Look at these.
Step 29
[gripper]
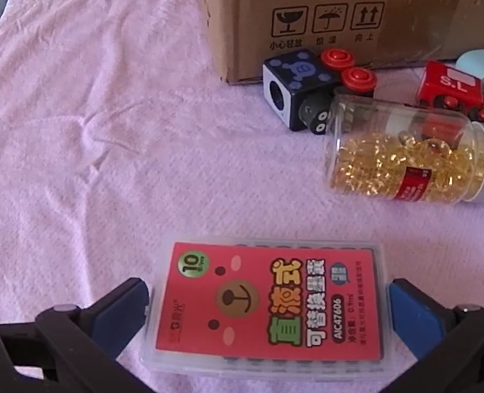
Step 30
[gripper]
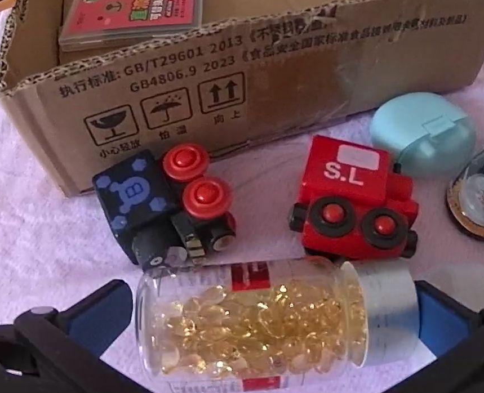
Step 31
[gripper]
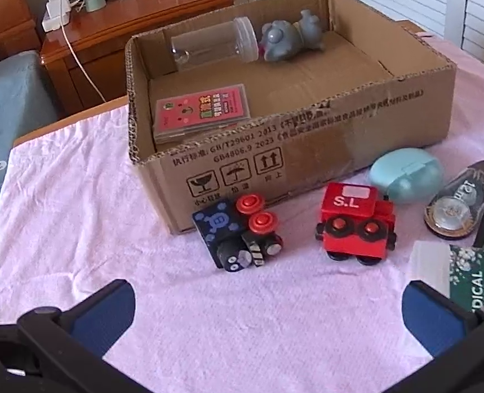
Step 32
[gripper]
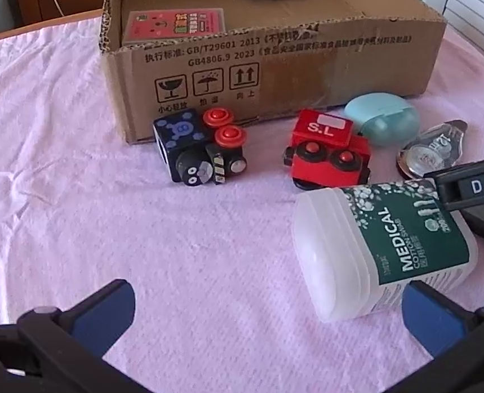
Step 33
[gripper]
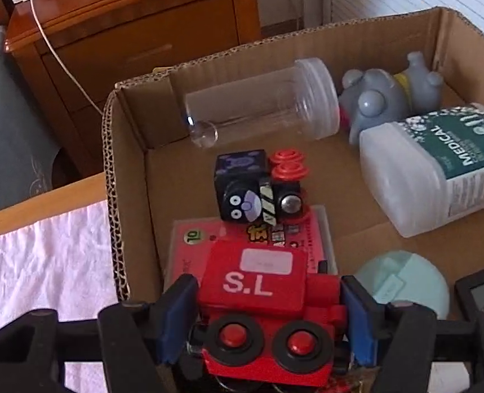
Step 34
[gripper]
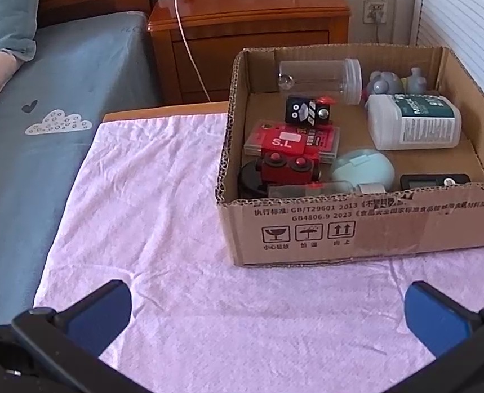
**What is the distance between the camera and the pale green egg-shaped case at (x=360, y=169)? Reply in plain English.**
Approximately 0.351 m.

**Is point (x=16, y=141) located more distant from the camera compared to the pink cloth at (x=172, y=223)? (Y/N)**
Y.

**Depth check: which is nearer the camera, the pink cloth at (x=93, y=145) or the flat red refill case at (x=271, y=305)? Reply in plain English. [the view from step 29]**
Closer: the flat red refill case

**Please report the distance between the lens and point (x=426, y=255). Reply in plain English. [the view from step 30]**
0.178 m, roughly.

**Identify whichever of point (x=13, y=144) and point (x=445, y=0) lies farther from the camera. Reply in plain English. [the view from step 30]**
Point (x=13, y=144) is farther.

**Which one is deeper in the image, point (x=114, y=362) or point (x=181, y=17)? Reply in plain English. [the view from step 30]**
The farther one is point (x=181, y=17).

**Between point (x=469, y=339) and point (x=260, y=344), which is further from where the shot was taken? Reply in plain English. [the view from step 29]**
Point (x=260, y=344), it's more distant.

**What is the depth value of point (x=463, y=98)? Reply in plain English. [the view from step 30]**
I'd estimate 0.231 m.

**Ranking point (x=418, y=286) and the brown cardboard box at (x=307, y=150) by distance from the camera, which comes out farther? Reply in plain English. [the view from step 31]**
It's the brown cardboard box at (x=307, y=150).

